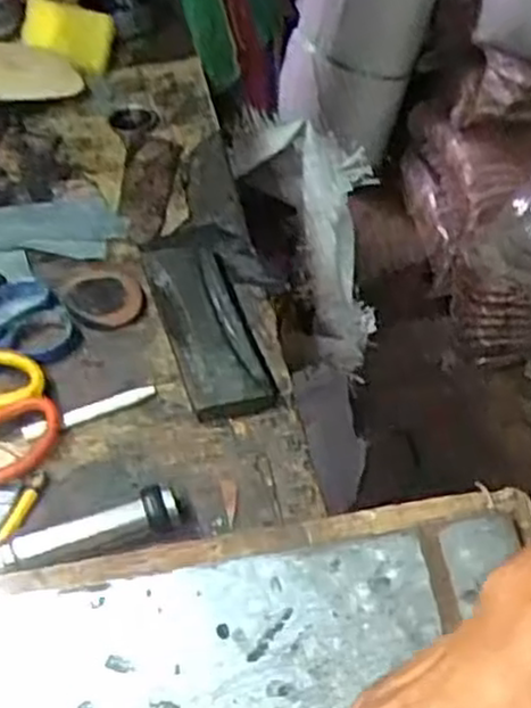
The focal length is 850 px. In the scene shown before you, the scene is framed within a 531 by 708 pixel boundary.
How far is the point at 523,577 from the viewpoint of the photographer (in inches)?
13.08

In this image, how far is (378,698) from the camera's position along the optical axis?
0.325m

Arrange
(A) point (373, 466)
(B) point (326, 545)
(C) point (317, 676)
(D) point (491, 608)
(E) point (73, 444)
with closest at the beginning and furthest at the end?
(D) point (491, 608), (C) point (317, 676), (B) point (326, 545), (E) point (73, 444), (A) point (373, 466)

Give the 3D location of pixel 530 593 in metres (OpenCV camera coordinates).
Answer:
(0.106, 0.096, 0.325)

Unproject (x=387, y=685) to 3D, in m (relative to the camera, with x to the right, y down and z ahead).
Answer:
(0.049, 0.135, 0.330)

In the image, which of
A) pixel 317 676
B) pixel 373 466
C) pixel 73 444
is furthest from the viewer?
pixel 373 466

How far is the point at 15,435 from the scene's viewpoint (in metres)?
0.536

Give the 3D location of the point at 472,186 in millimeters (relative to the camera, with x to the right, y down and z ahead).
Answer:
(430, -341, 1777)

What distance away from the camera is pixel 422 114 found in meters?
2.030

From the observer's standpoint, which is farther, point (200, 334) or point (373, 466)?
point (373, 466)

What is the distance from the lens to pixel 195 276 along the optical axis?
622mm

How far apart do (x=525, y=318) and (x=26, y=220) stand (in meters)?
1.164

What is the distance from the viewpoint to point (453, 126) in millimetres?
1884

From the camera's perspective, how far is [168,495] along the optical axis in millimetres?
479

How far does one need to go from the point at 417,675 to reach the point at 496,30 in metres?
1.685

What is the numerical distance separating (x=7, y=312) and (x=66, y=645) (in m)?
0.263

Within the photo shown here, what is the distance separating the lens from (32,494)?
0.507 meters

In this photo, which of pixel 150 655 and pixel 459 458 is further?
pixel 459 458

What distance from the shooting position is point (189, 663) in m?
0.411

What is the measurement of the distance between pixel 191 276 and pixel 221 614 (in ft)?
0.889

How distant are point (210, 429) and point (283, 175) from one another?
595 mm

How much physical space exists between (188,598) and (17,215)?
1.294 feet
